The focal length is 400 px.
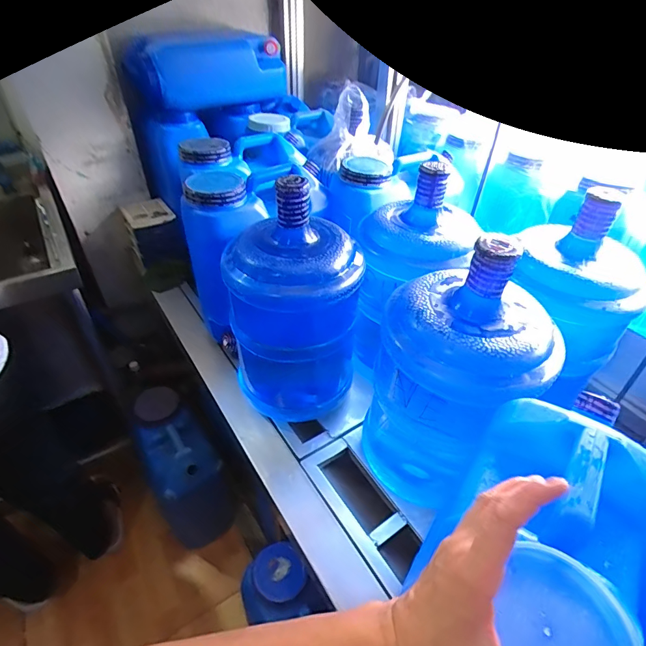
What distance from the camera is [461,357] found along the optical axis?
0.523 m

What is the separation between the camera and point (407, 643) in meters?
0.257

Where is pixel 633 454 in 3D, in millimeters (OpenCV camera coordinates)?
(303, 128, 392)

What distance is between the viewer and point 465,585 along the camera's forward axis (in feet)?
0.827

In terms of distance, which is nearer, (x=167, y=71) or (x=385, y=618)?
(x=385, y=618)

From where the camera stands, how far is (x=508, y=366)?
50.9 centimetres

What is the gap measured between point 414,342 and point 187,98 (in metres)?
1.148

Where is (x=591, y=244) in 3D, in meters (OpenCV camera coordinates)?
(0.453, -0.132, 0.680)

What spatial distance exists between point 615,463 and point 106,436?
1.381 metres

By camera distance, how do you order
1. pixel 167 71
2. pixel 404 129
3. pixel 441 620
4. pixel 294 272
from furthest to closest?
1. pixel 404 129
2. pixel 167 71
3. pixel 294 272
4. pixel 441 620

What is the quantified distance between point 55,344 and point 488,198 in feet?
3.875

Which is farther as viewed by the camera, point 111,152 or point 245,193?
point 111,152

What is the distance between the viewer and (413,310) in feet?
1.874

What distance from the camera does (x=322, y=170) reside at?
109.2 centimetres

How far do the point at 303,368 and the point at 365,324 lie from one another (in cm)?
16.0

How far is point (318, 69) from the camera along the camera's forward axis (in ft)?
5.716

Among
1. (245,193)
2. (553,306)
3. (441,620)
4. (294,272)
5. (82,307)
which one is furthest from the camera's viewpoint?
(82,307)

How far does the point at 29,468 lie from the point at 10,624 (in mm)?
477

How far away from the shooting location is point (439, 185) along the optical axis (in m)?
0.735

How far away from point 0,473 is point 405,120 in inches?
62.88

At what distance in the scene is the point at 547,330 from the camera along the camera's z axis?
21.90 inches

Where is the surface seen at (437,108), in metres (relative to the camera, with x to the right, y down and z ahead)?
(0.370, -0.690, 1.297)

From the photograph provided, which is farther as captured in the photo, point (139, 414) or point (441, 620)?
point (139, 414)
